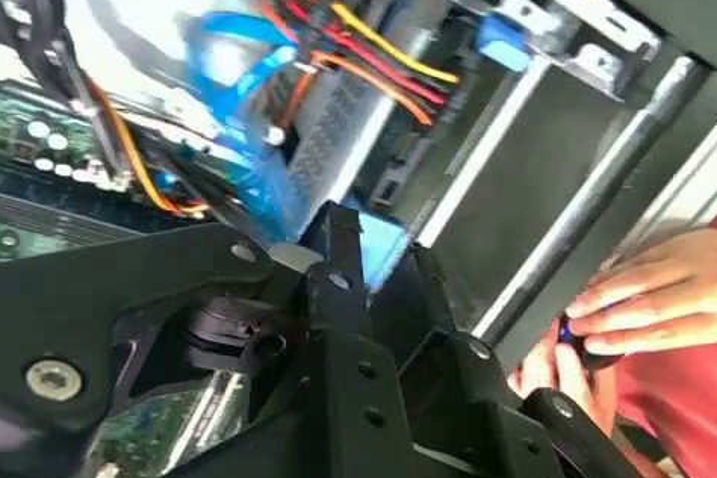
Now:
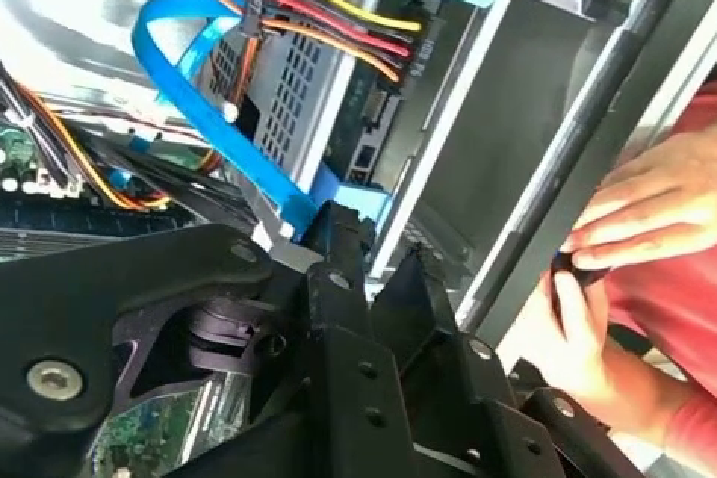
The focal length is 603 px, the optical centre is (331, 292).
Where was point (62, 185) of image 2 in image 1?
[110, 178]
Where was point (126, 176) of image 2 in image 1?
[170, 179]
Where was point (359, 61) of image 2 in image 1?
[398, 103]
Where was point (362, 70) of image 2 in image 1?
[400, 112]
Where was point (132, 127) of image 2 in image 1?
[184, 137]
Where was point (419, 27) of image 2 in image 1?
[456, 80]
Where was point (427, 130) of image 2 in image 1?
[450, 176]
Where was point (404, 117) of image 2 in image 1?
[431, 160]
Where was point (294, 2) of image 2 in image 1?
[348, 41]
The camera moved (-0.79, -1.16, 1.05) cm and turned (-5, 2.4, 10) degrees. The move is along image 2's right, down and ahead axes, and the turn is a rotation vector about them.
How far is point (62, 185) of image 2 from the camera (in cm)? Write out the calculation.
Same point in image 1: (110, 178)
Lens distortion: small
Without the rotation = (110, 178) rotated by (5, -2.4, -10) degrees = (55, 164)
Parallax in y = 164 - 185 = -21 px
Pixels from centre = 164 - 292 = -128 px
Depth = (focal length * move down - pixels from centre * move ahead) / parallax = (603 * (-1.16) - (-128) * 1.05) / (-21) = (-699.48 - (-134.4)) / (-21) = -565.08 / (-21) = 26.9 cm
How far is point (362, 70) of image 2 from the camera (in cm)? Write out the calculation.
Same point in image 1: (400, 112)
Lens distortion: small
Without the rotation = (400, 112) rotated by (5, -2.4, -10) degrees = (339, 46)
Parallax in y = 46 - 70 = -24 px
Pixels from centre = 46 - 292 = -246 px
Depth = (focal length * move down - pixels from centre * move ahead) / parallax = (603 * (-1.16) - (-246) * 1.05) / (-24) = (-699.48 - (-258.3)) / (-24) = -441.18 / (-24) = 18.4 cm
